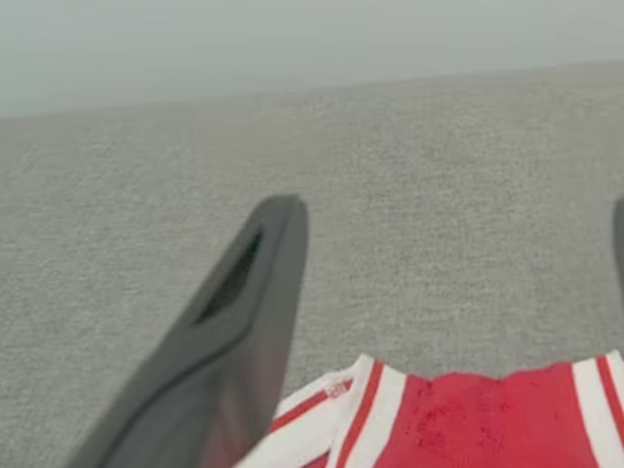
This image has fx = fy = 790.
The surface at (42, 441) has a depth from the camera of 0.277 meters.
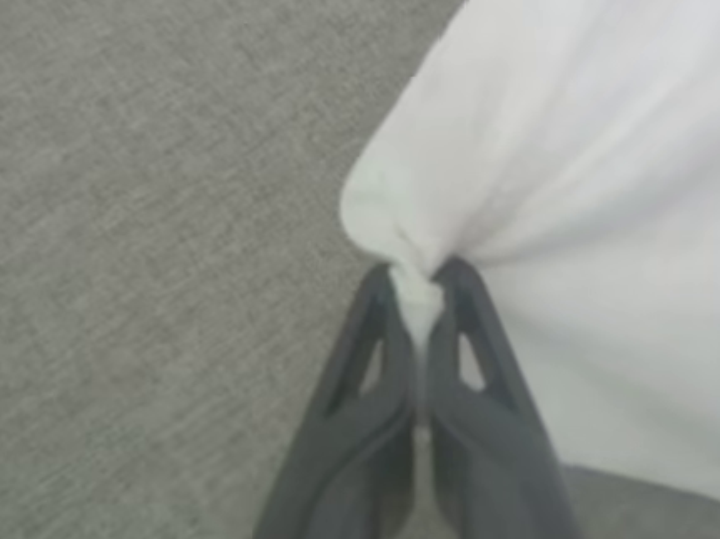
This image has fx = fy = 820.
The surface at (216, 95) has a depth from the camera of 0.186 meters.
